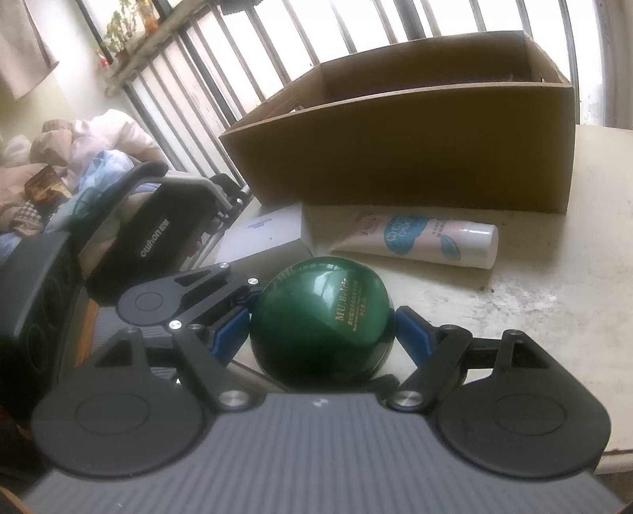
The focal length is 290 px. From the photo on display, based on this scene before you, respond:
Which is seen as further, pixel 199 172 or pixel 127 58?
pixel 199 172

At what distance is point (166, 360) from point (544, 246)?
0.885ft

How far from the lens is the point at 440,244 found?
0.693 feet

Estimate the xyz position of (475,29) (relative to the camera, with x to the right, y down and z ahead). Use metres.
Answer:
(0.428, -0.573, 0.536)

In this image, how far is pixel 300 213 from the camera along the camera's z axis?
0.30 metres

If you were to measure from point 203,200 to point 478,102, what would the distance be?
1.945 feet

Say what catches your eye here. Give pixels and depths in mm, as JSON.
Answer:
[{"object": "open cardboard box", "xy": [403, 150], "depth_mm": 251}, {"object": "glossy green round jar", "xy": [322, 324], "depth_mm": 110}, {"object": "black wheelchair", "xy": [158, 233], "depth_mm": 535}]

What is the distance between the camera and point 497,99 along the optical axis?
0.17 metres

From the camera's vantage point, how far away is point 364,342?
0.11 m

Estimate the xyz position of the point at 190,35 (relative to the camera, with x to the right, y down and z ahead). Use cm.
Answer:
(-51.9, -85.3, 89.6)

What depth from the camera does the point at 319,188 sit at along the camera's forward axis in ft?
1.14

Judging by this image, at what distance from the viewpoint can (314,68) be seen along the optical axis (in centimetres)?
50.2

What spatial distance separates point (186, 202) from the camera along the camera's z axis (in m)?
0.59

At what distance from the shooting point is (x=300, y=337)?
0.363 feet

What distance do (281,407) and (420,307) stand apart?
18.2 centimetres

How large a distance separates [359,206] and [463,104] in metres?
0.17

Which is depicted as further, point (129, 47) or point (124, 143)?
point (129, 47)
